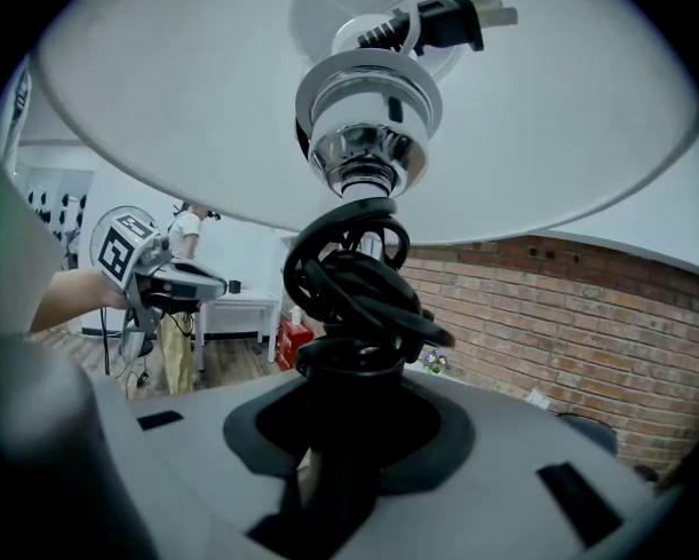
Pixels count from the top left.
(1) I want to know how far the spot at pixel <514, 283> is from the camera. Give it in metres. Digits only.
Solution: 0.54
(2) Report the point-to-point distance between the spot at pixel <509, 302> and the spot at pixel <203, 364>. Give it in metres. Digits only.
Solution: 2.32
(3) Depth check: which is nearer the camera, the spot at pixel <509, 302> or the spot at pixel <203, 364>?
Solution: spot at pixel <509, 302>
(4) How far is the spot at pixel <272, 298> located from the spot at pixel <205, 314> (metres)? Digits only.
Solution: 0.95
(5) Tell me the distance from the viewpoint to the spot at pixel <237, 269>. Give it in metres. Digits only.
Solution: 1.84
